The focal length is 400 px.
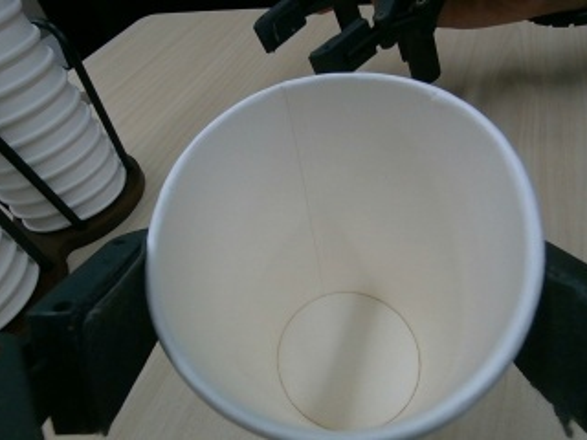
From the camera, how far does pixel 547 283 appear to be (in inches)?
2.80

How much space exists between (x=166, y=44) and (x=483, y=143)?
0.543m

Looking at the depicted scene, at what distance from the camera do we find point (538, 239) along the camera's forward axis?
6.9 centimetres

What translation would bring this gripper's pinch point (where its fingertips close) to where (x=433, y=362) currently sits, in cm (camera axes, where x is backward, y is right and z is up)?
(-0.2, 3.2, -3.4)

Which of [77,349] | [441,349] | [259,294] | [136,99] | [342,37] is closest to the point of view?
[77,349]

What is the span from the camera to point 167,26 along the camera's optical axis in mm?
584

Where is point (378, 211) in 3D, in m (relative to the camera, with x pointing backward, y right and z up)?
(-0.122, 0.026, 0.003)

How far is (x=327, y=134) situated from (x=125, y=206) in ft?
0.787

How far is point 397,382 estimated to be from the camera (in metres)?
0.141

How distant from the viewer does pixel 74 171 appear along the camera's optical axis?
0.268 metres

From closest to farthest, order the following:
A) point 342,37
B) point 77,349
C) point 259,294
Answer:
point 77,349, point 259,294, point 342,37

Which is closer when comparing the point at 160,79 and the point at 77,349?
the point at 77,349

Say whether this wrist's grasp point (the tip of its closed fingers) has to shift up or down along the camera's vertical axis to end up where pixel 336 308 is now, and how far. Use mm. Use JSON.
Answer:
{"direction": "down", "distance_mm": 30}

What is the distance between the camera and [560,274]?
0.070m

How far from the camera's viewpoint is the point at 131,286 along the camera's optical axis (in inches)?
2.97

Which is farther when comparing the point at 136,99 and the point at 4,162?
the point at 136,99

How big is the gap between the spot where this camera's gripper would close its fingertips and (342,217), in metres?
0.019

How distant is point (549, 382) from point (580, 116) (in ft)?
0.976

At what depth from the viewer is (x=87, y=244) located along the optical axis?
0.955 feet

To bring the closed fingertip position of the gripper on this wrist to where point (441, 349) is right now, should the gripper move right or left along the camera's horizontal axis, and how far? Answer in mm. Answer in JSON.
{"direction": "right", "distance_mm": 32}

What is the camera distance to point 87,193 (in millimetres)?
281

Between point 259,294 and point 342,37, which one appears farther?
point 342,37

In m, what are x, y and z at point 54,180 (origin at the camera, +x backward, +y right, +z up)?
(-0.262, -0.159, 0.026)

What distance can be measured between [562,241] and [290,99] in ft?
0.673

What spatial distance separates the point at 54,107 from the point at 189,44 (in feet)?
1.025

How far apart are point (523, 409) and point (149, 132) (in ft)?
1.189

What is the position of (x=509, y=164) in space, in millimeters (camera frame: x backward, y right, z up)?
(-78, 42, 11)
